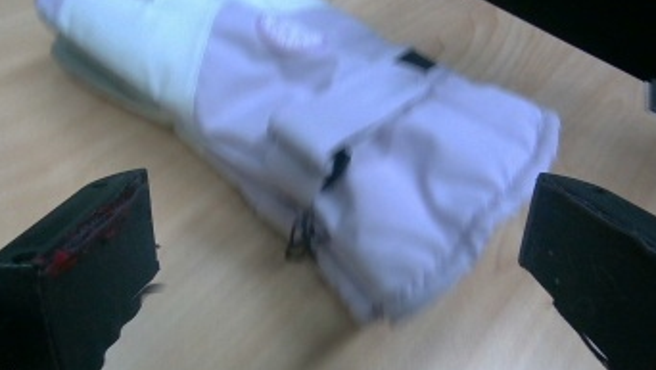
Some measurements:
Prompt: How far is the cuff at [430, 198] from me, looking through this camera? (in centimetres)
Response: Around 14.7 centimetres.

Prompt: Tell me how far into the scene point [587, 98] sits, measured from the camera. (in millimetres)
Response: Its depth is about 316 millimetres.

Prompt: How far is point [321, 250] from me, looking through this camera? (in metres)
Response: Maybe 0.170 metres.

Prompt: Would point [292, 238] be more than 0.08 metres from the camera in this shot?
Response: Yes.

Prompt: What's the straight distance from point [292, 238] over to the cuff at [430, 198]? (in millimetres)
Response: Around 73 millimetres, point to point.

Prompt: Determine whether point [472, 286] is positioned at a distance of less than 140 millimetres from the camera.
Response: No.

